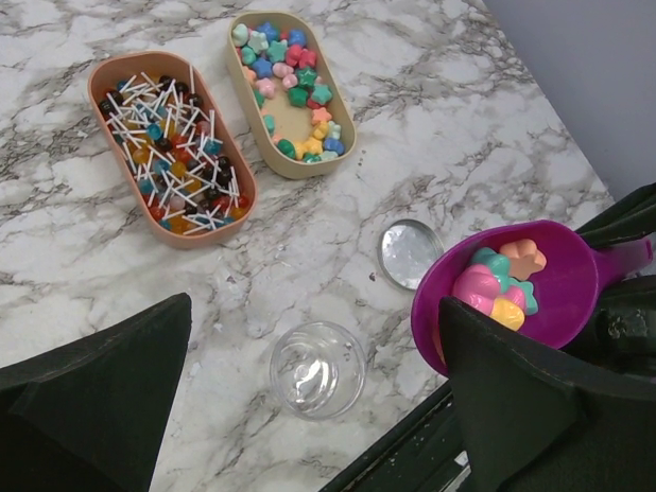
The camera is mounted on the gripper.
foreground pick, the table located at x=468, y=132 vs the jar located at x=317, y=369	The jar.
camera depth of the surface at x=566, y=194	61.7cm.
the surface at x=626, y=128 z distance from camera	62.7cm.
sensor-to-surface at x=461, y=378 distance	12.1cm.
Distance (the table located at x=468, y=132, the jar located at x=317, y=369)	39.1cm.
